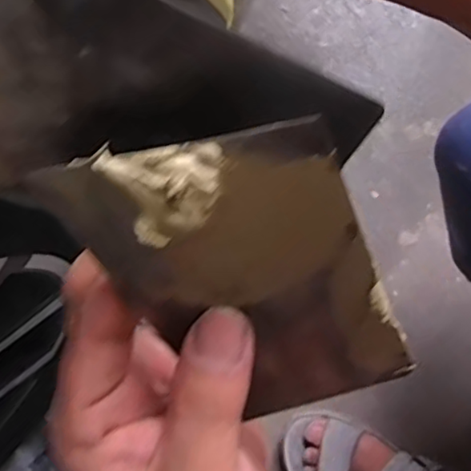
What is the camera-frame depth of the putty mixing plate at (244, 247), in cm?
18.7
